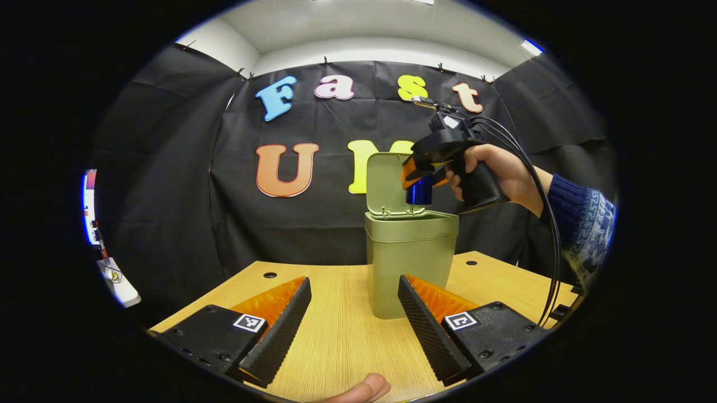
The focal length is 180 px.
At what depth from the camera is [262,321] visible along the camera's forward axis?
0.063 m

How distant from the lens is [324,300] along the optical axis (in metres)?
0.459

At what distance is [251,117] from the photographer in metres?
0.683

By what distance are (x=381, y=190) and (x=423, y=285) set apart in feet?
1.219

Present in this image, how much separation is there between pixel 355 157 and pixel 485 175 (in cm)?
63.1

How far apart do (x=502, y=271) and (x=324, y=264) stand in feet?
2.511

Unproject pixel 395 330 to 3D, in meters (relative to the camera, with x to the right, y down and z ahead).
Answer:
(0.086, 0.328, 0.319)

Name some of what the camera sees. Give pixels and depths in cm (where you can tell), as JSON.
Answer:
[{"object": "olive-green desktop bin", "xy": [409, 263], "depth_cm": 32.0}, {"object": "blue pop can", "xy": [418, 193]}, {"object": "wooden table", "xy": [336, 341], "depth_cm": 28.1}]

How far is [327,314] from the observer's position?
392mm

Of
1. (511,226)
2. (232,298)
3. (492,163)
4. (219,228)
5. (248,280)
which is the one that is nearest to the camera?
(492,163)

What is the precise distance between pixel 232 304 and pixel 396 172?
632mm

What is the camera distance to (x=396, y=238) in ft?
1.015

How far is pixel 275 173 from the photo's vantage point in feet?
2.321

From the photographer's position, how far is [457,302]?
8.7 cm

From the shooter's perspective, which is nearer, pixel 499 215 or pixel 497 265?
pixel 497 265

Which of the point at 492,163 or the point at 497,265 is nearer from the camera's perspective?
the point at 492,163

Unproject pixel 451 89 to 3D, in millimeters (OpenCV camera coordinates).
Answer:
(587, -853, 794)

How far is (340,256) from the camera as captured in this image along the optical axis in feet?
2.439
